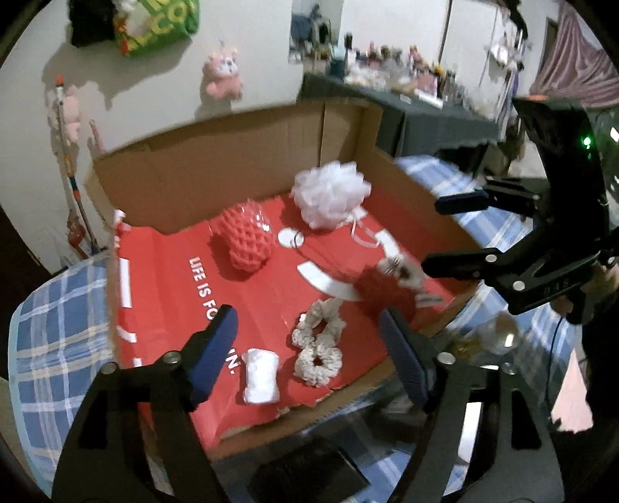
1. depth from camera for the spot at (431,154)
Estimated at 88.9 cm.
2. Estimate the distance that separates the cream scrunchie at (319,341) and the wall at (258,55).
Around 118.6 cm, point to point.
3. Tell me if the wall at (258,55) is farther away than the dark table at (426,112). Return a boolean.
true
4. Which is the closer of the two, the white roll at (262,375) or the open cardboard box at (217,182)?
The white roll is nearer the lens.
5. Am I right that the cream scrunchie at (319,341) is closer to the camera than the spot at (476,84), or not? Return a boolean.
true
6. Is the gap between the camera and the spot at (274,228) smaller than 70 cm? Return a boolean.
true
